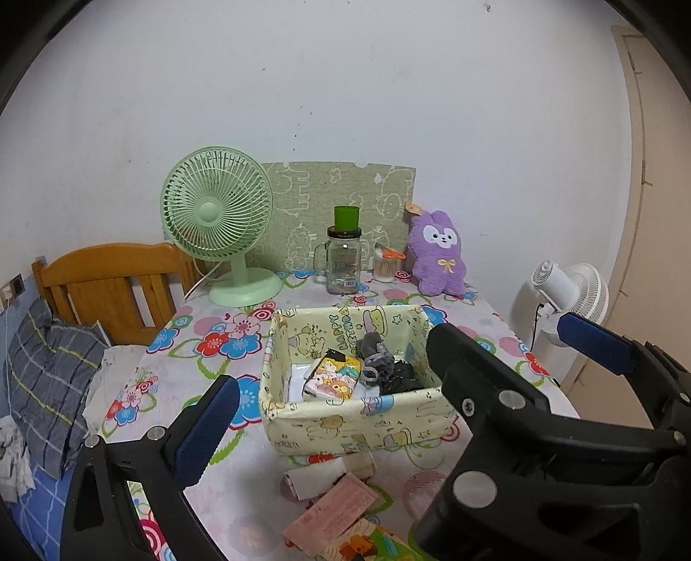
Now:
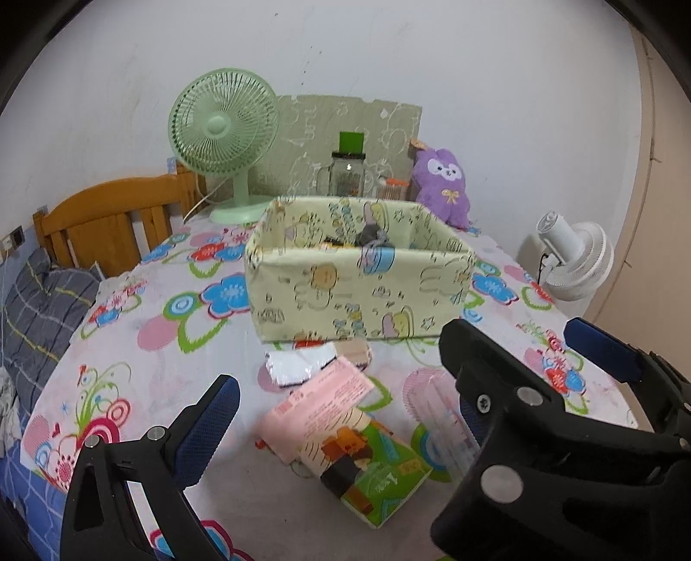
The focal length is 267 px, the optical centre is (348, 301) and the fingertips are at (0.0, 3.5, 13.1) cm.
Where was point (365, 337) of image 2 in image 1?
[369, 450]
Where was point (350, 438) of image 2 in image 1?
[360, 542]
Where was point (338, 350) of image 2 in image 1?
[346, 465]
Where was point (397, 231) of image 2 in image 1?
[395, 333]
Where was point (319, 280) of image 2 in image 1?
[328, 424]
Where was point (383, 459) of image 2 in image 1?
[386, 555]
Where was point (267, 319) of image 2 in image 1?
[283, 445]
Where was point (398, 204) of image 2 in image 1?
[396, 308]
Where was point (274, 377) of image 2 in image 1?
[295, 493]
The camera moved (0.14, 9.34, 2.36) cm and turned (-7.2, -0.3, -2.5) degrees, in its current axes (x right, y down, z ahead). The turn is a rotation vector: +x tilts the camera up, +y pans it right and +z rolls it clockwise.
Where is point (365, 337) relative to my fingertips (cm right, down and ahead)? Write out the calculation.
Same point in image 1: (369, 450)
Lens distortion: too large to triangulate
Estimated depth ≈ 24.9 cm
Right of the camera = (x - centre x) × depth / focal length = (365 - 348) × 24.9 / 267 = 1.6 cm
Down from the camera = (y - centre y) × depth / focal length = (337 - 301) × 24.9 / 267 = 3.4 cm
From the fingertips = (right, down, depth) - fingertips = (1.6, 3.4, 24.9) - (0.0, 3.5, 13.1) = (1.6, -0.1, 11.8) cm
Between the fingers? no
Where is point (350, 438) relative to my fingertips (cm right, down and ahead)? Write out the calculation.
Same point in image 1: (360, 542)
Lens distortion: too large to triangulate
Estimated depth ≈ 15.2 cm
Right of the camera ≈ 0.1 cm
Down from the camera ≈ 8.6 cm
From the fingertips = (right, down, depth) - fingertips = (0.1, 8.6, 15.2) - (0.0, 3.5, 13.1) = (0.1, 5.1, 2.1) cm
Between the fingers? no
